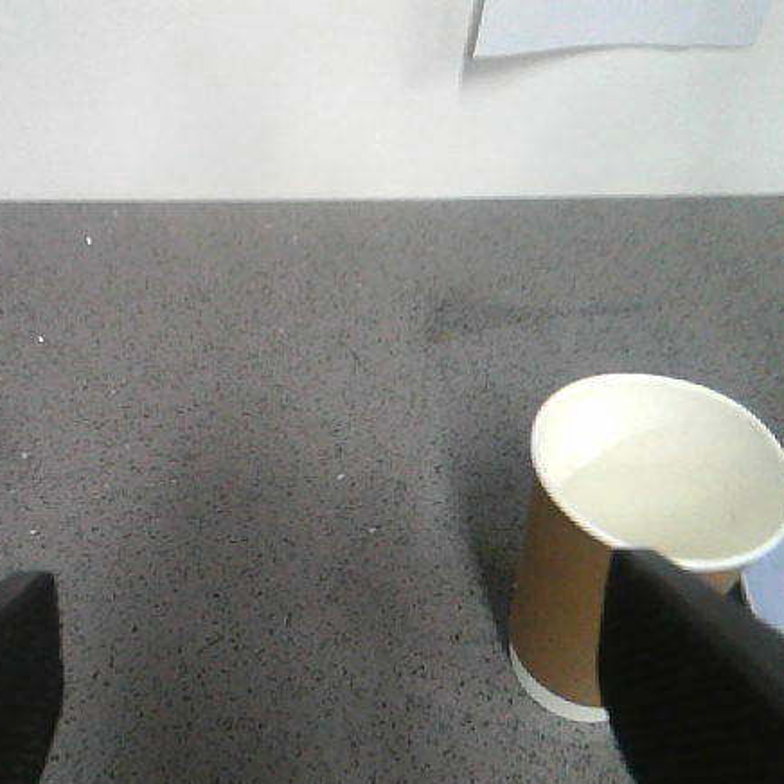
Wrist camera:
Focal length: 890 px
Query: If this photo were placed immediately to the right of another photo, would the cup be closer to the join than to this photo's outer edge?
Result: No
Query: Shifting the gripper to the camera's left: is that moving closer to the cup?
Result: No
